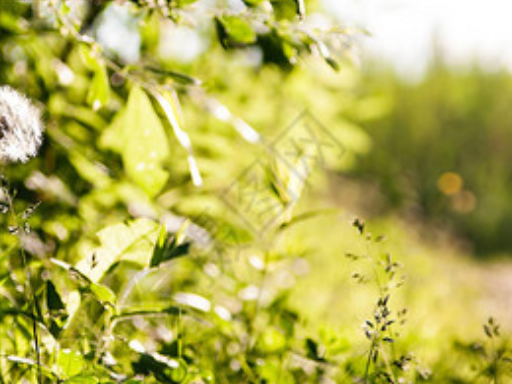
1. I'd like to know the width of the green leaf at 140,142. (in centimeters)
3.8 centimeters
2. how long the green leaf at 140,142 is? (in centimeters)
6.4 centimeters
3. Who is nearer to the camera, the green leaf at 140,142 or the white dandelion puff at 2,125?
the white dandelion puff
